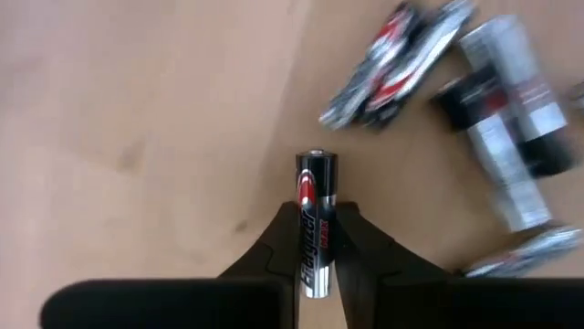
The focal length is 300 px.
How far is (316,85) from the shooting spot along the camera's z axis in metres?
0.090

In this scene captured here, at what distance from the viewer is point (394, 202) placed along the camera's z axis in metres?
0.094

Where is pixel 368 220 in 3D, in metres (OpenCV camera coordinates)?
(0.024, 0.017, 0.097)

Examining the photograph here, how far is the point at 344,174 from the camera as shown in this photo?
0.311 feet

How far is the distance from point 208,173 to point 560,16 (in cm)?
11.1

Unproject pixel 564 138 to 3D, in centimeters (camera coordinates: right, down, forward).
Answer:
(7.7, -0.8, 8.4)

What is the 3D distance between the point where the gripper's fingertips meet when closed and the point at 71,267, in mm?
102

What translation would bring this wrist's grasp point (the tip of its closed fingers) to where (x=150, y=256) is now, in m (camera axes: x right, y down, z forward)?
(-0.065, 0.014, 0.001)

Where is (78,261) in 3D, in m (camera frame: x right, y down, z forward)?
(-0.086, 0.037, 0.116)

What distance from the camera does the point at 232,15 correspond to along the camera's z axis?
90 mm

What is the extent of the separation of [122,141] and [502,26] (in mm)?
123

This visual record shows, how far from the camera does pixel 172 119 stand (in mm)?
99

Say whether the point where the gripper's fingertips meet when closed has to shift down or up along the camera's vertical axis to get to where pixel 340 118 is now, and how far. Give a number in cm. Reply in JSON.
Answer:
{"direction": "up", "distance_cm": 3.3}

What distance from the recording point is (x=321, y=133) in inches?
3.67

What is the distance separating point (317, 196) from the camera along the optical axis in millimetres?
91

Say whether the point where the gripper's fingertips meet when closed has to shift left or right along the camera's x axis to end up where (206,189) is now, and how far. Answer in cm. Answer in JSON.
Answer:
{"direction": "left", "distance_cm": 4.0}

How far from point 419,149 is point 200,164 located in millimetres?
71

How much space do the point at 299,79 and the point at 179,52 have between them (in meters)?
0.040

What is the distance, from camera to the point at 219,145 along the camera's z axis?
9.9 cm

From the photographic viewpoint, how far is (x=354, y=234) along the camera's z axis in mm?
81

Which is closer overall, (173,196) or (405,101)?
(405,101)

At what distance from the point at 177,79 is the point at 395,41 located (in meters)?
0.068

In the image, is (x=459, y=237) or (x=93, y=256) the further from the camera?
(x=93, y=256)

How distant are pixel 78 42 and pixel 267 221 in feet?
0.287
